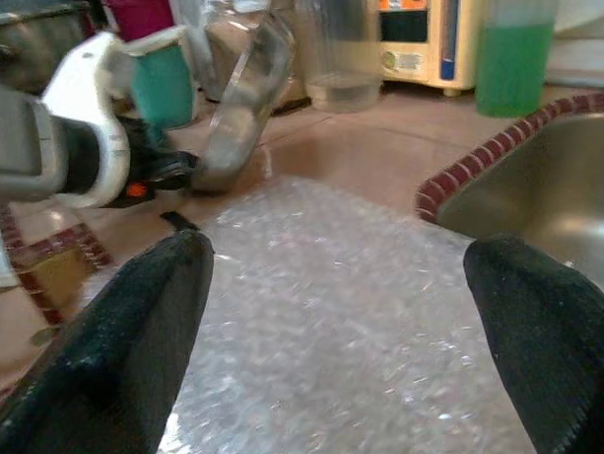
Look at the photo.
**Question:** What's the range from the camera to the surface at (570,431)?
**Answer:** About 6.3 centimeters from the camera.

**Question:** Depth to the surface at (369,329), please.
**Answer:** Looks like 17.2 centimeters.

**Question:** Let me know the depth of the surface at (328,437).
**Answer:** Somewhere near 13.6 centimeters.

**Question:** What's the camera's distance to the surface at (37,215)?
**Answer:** The camera is 36.3 centimeters from the surface at (37,215).

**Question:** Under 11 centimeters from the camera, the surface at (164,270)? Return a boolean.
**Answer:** true

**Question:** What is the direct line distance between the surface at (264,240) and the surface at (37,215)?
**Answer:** Estimated: 25.2 centimeters.

